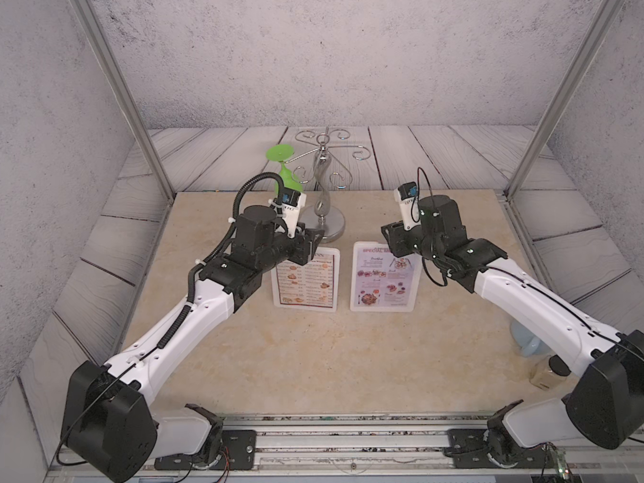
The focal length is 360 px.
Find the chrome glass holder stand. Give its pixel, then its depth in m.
(327, 219), 1.135 m
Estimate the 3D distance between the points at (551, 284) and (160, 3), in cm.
127.2
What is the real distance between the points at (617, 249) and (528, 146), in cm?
41.5
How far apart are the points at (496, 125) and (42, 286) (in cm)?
120.7
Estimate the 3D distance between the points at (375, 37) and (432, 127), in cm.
33.0
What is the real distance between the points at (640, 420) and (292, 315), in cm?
69.4
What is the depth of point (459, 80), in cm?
97.3
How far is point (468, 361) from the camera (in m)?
0.870
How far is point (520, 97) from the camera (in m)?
1.010
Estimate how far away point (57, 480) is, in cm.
72.2
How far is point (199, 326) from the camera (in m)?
0.504
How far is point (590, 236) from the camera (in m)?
0.918
